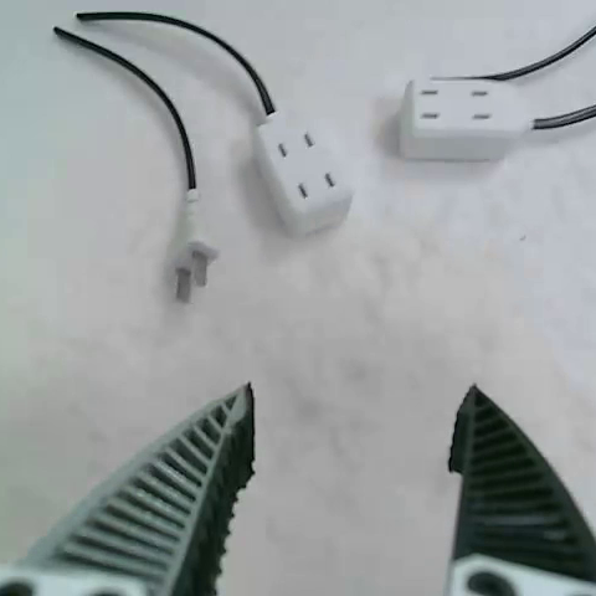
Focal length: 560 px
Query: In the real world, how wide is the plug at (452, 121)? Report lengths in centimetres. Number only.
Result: 3.3
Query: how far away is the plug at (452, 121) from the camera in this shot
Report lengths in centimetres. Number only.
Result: 23.7
